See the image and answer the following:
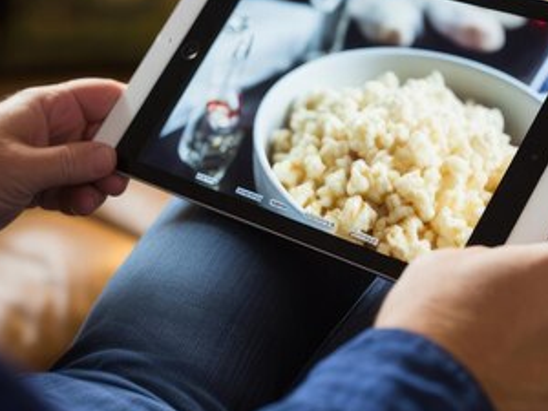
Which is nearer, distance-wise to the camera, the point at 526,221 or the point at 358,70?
the point at 526,221

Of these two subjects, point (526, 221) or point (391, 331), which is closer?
point (391, 331)

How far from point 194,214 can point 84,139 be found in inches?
4.6

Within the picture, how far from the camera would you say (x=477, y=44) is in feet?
2.51

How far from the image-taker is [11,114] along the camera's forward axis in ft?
2.71

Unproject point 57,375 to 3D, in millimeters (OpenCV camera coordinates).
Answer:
(-160, 125, 755)

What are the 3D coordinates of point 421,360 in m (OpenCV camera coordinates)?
(0.07, 0.08, 0.50)

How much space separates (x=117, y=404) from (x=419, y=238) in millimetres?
237

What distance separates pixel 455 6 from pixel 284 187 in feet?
0.65

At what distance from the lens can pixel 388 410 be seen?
1.57 ft

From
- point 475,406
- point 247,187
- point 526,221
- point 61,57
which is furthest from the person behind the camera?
point 61,57

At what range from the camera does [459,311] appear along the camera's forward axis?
0.53m

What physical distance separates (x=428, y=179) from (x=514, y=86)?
99 mm

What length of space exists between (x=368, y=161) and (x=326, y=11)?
0.16 m

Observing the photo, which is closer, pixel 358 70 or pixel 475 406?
pixel 475 406

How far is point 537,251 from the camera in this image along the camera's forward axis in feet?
1.84

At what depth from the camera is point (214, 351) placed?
770 millimetres

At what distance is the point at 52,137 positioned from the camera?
0.87 m

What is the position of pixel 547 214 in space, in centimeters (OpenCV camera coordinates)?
(18, 1, 66)

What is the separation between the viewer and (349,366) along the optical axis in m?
0.50

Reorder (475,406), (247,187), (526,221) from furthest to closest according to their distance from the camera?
(247,187) → (526,221) → (475,406)

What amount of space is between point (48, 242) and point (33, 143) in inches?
16.3

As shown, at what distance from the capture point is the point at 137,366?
2.47 ft
